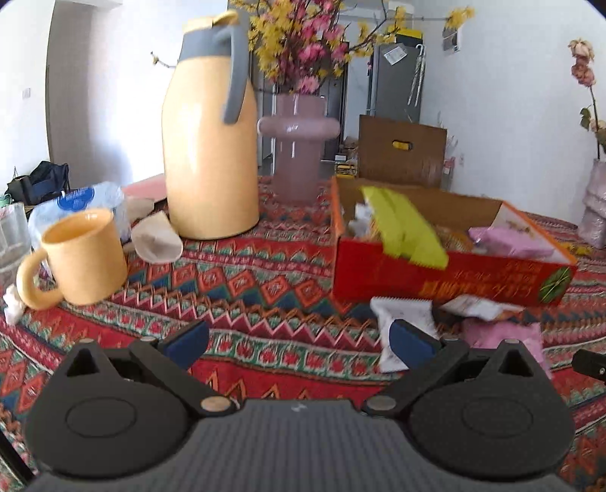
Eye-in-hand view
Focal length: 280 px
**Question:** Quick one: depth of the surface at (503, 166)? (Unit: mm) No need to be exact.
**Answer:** 1181

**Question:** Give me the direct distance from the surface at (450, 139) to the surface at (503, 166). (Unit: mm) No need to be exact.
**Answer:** 815

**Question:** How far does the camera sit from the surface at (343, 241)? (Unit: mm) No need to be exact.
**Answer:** 240

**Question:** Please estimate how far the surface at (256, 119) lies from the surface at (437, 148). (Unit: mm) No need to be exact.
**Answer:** 1001

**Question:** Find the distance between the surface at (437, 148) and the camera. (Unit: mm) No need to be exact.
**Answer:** 1066

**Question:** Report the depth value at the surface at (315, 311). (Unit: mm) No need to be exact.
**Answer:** 261

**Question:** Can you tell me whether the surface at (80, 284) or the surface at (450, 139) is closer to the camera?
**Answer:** surface at (80, 284)

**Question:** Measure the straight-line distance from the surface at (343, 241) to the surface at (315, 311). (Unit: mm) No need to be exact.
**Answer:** 72

